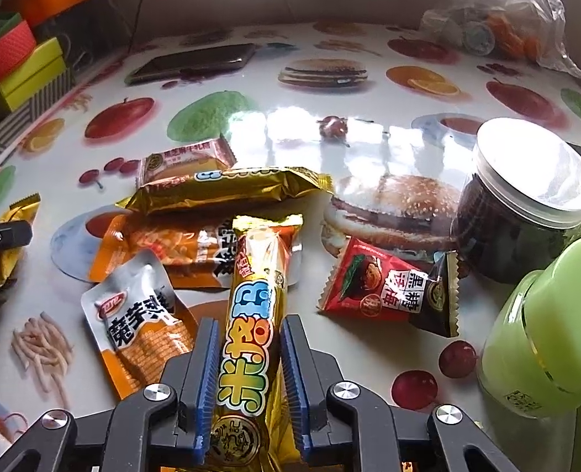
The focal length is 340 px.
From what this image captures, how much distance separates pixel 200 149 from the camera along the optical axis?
225 mm

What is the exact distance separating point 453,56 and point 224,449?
460mm

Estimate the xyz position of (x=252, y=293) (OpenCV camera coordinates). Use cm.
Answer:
(-1.4, 2.2, 12.8)

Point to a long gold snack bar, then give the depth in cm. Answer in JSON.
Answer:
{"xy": [258, 270], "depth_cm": 13.5}

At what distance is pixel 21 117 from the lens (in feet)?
1.199

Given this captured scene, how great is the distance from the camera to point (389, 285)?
0.144 meters

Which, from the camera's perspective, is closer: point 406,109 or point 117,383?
point 117,383

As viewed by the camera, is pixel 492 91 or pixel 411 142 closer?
pixel 411 142

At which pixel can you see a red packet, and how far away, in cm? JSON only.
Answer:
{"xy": [386, 287], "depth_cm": 14.4}

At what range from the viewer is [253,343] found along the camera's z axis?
4.51 inches

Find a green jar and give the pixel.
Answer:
(562,336)

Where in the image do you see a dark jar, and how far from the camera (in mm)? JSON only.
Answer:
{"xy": [522, 215], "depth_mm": 120}

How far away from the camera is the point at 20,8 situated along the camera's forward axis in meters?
0.331

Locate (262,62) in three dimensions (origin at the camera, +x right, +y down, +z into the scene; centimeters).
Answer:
(-2.9, -20.5, 36.4)

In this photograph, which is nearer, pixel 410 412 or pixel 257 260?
pixel 410 412

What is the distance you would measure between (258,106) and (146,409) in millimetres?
273

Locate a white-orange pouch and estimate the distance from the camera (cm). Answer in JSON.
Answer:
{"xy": [137, 325], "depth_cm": 14.9}

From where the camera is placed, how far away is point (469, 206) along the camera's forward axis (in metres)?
0.163

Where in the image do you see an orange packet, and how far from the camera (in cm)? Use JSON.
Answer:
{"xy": [170, 244], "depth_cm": 18.3}

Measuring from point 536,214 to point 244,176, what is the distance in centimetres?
15.2

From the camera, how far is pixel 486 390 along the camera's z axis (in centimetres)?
12.0

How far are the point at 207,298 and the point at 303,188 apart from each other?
0.257ft

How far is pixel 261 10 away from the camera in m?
0.496
